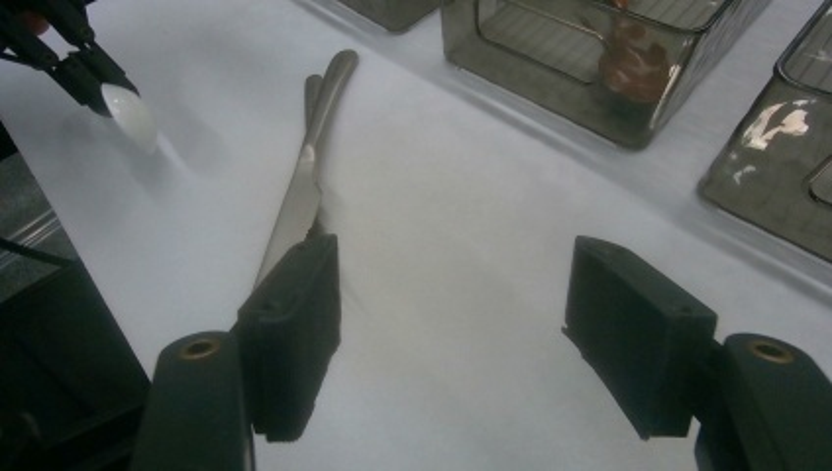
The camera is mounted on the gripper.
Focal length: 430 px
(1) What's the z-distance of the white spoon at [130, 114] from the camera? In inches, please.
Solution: Around 10.5in
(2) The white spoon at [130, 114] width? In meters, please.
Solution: Around 0.021m
